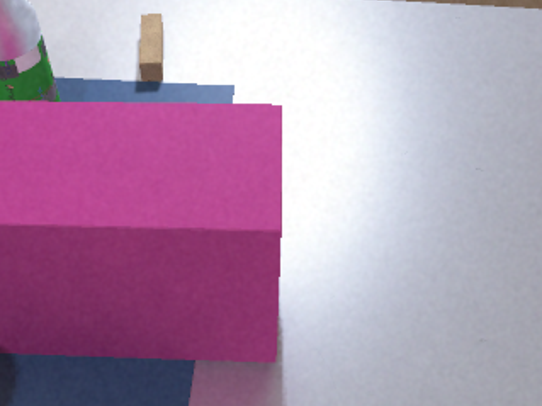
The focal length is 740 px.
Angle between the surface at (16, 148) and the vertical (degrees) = 90°
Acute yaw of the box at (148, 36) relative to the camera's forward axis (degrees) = 6°
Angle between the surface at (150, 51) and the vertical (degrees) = 90°
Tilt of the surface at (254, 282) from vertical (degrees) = 0°
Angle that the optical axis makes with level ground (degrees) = 50°
